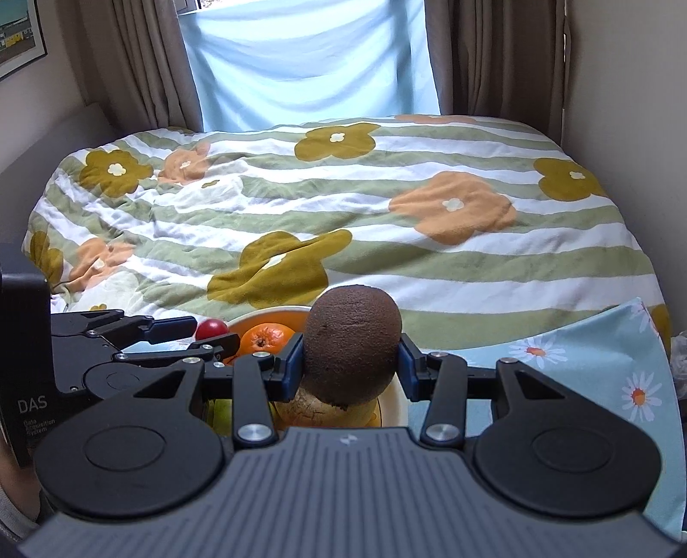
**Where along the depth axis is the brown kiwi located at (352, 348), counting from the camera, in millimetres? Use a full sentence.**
The brown kiwi located at (352, 348) is at a depth of 119 millimetres.

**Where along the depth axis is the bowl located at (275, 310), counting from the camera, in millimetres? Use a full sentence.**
The bowl located at (275, 310) is at a depth of 282 millimetres.

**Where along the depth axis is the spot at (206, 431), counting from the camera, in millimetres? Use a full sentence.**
The spot at (206, 431) is at a depth of 54 millimetres.

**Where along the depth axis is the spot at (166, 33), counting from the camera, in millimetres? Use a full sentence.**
The spot at (166, 33) is at a depth of 961 millimetres.

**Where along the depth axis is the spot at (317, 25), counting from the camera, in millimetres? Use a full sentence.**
The spot at (317, 25) is at a depth of 1074 millimetres.

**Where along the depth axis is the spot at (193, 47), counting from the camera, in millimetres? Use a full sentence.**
The spot at (193, 47) is at a depth of 1120 millimetres.

